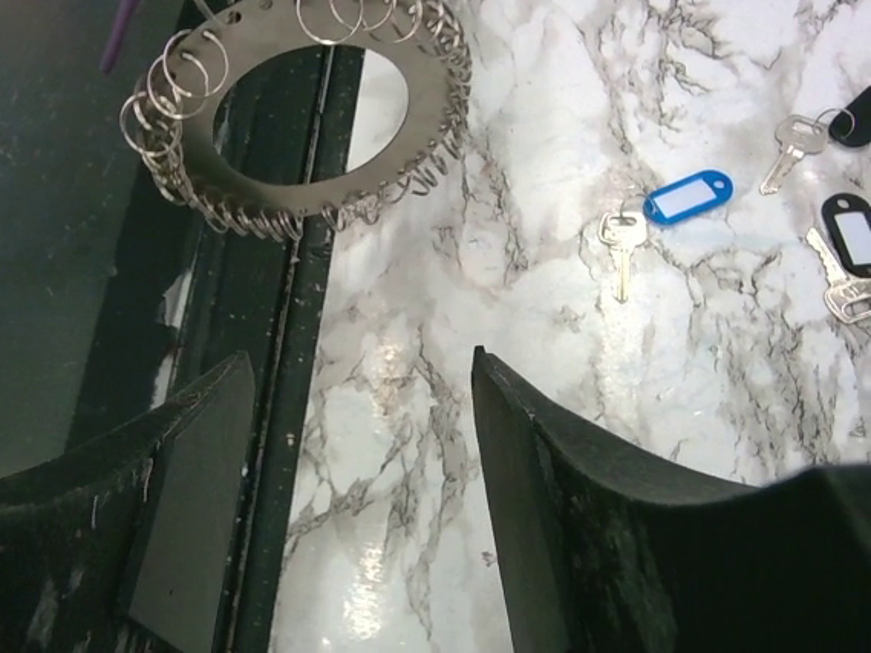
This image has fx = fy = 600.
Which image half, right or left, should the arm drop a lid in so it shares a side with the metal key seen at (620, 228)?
right

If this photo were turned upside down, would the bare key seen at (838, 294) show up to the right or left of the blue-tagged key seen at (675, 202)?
left

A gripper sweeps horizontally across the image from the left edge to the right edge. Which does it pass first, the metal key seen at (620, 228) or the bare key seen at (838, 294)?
the metal key

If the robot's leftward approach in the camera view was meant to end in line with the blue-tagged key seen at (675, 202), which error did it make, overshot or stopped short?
overshot

